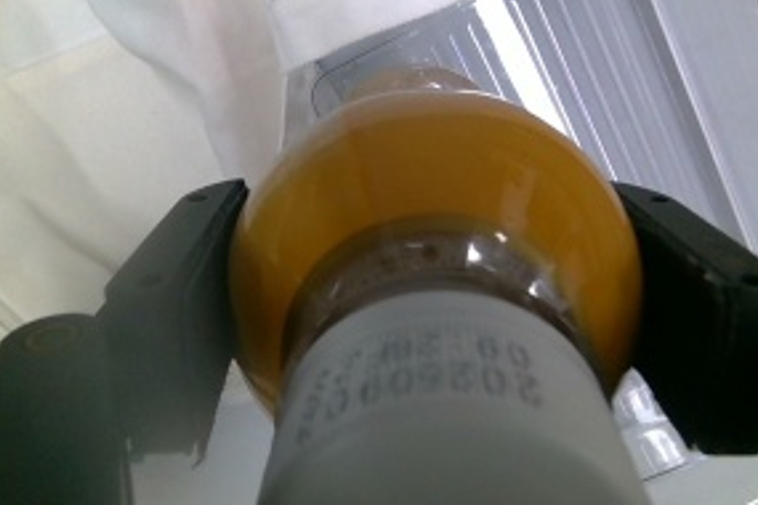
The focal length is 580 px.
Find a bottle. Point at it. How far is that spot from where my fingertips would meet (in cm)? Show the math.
Where the fingertips would meet: at (414, 219), depth ≈ 11.2 cm
Bottle: at (434, 267), depth ≈ 6.8 cm
Ahead = object depth - fingertip depth = 6.8 - 11.2 = -4.4 cm
Right of the fingertips ≈ -0.1 cm
Down from the fingertips ≈ 0.3 cm
Total distance = √(ahead² + right² + down²) = √((-4.4)² + (-0.1)² + 0.3²) = 4.4 cm
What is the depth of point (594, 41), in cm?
27.6
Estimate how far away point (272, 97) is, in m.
0.231
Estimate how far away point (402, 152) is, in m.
0.076
